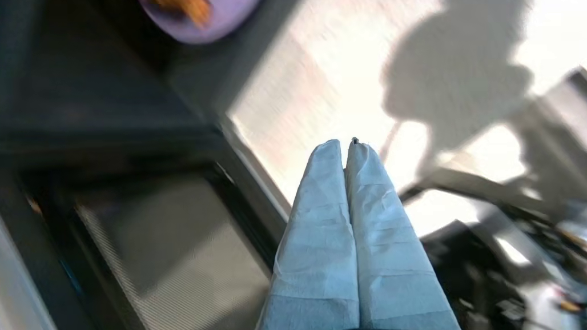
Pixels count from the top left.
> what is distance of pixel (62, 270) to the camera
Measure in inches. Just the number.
10.6
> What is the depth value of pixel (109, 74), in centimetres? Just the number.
42.7
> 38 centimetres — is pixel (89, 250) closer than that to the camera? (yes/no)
Yes.
